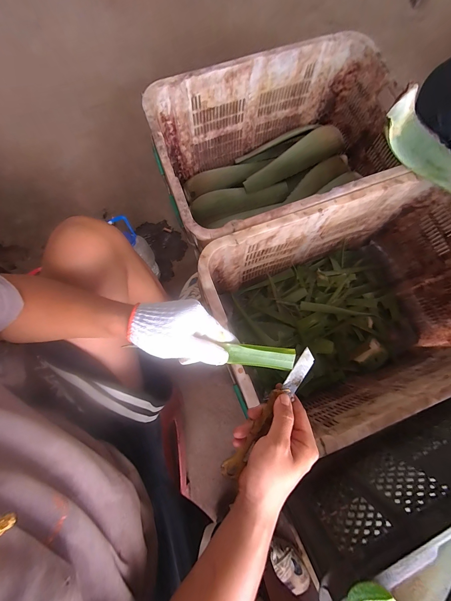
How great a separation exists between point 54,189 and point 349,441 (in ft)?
4.109

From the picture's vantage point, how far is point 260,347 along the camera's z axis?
0.327 metres

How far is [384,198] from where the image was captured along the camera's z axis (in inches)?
26.56

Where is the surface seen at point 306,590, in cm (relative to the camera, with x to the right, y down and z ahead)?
(21.5, 77.5, 69.0)

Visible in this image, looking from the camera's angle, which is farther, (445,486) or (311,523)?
(311,523)

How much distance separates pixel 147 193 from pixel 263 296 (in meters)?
0.626

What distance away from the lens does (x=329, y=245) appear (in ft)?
2.821

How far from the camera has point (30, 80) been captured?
1130 millimetres

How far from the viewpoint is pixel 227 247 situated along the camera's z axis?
1.901 ft

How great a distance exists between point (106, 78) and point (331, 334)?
141.2cm

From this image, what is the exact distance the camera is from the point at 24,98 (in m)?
1.099

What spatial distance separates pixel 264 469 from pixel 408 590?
37.5 centimetres

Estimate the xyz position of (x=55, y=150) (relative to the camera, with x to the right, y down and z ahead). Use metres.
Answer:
(-0.696, -0.614, 1.058)

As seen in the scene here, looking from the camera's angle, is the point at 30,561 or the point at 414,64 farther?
the point at 414,64

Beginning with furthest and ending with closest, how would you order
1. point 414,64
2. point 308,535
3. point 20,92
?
point 414,64, point 20,92, point 308,535

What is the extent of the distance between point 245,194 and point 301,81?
0.383m

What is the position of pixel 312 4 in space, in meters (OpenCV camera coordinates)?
(0.445, -1.515, 1.321)

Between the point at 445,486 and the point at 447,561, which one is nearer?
the point at 445,486

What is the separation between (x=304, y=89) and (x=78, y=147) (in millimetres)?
895

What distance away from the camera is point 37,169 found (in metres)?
1.035

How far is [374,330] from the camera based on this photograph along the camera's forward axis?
828 millimetres

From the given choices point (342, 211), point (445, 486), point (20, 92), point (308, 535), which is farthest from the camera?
point (20, 92)

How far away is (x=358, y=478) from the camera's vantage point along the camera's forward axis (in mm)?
455
